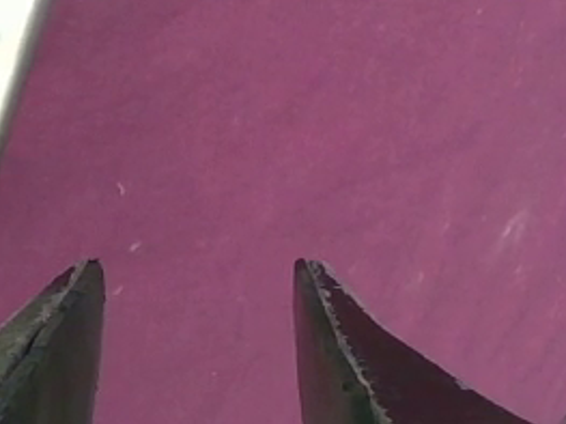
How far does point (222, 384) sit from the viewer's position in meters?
0.28

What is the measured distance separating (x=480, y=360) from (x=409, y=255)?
11.8 cm

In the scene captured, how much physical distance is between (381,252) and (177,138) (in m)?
0.12

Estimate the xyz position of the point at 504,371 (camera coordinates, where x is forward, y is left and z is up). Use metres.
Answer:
(0.449, -0.114, -0.081)

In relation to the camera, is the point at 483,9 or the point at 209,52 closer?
the point at 209,52

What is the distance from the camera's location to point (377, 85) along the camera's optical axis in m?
0.27

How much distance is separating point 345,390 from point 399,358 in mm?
12

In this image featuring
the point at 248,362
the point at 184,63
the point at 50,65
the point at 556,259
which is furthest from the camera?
the point at 556,259

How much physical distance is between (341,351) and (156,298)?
144mm

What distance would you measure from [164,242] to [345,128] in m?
0.07

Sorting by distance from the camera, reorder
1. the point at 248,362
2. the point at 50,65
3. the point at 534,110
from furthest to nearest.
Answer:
the point at 534,110, the point at 248,362, the point at 50,65

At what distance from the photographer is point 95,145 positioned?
0.20 metres

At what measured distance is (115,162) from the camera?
20.6 cm

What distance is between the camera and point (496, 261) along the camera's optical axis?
1.264ft

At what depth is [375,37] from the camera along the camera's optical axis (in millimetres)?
255

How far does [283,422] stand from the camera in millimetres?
316

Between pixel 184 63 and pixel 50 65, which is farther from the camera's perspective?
pixel 184 63

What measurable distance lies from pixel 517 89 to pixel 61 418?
26.5 cm

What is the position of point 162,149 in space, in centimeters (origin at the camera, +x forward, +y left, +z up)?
(21.5, 3.1, 1.6)

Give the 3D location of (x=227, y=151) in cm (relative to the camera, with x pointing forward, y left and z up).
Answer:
(23.2, 1.6, 1.7)

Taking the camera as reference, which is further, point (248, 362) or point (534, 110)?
point (534, 110)

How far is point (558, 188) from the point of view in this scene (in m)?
0.40

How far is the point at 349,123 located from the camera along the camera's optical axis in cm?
26.5
